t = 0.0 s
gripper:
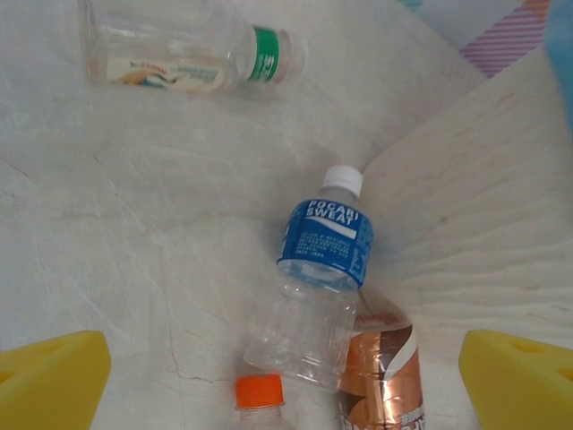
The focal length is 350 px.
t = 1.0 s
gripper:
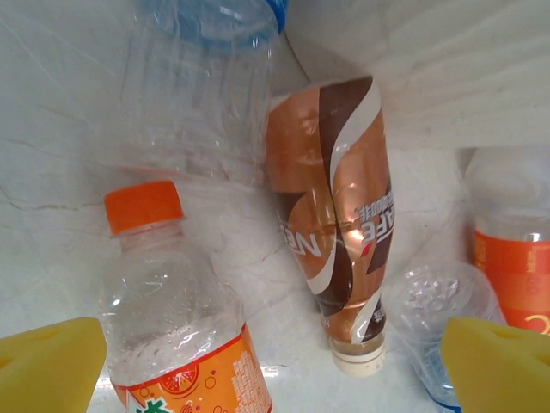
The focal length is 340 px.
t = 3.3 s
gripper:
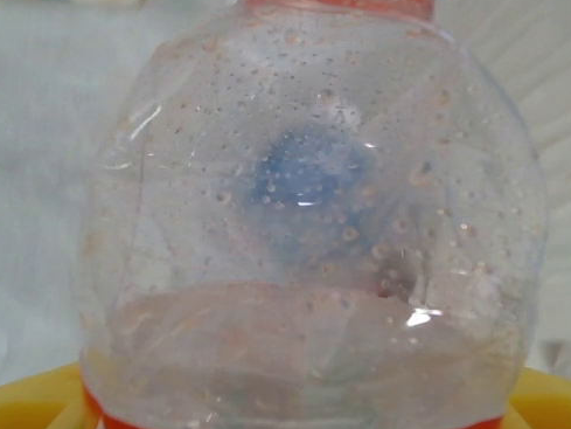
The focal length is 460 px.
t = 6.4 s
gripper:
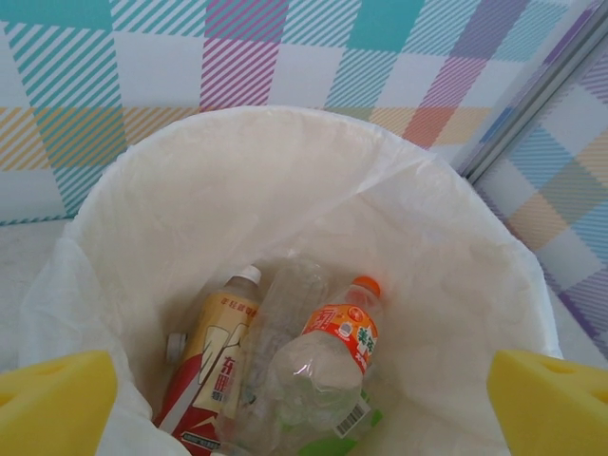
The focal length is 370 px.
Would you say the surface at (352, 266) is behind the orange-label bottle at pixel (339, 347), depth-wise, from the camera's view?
Yes
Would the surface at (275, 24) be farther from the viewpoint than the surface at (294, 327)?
Yes
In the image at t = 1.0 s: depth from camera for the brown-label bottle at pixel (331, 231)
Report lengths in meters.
~0.153 metres
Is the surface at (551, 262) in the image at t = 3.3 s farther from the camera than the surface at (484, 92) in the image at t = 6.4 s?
No
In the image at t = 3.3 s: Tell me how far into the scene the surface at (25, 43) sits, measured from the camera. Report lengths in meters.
~0.242 metres
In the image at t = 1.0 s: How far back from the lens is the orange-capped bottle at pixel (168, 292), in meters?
~0.131 metres
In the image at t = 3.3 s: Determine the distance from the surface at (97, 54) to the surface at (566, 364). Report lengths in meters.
~0.373 metres
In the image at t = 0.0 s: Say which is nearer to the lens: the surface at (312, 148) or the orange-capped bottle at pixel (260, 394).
The orange-capped bottle at pixel (260, 394)
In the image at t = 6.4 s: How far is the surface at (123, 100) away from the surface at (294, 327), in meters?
~0.315 metres
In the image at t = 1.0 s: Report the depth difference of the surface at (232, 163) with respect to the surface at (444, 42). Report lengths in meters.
~0.057 metres
